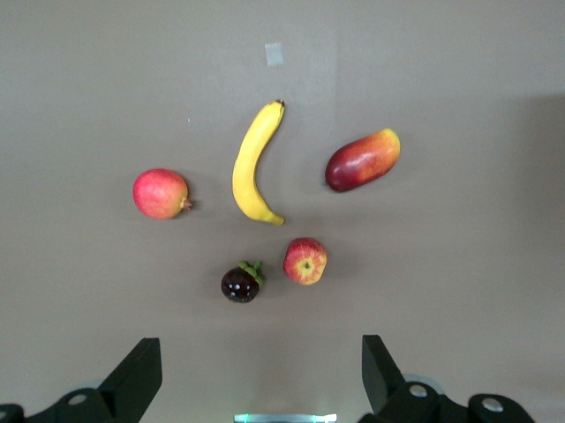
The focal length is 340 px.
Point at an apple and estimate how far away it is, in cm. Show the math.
Pixel: (305, 262)
Edge pixels: (298, 283), (312, 238)
Size in the image = √((312 − 298)² + (283 − 238)²) = 47 px
Real size ≈ 7.3 cm
Depth = focal length × real size / size in the image = 340 × 7.3 / 47 = 52.8 cm
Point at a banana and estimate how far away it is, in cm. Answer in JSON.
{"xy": [266, 123], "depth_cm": 49.2}
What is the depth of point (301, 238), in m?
0.55
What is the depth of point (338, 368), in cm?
62.2
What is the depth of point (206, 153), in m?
0.54
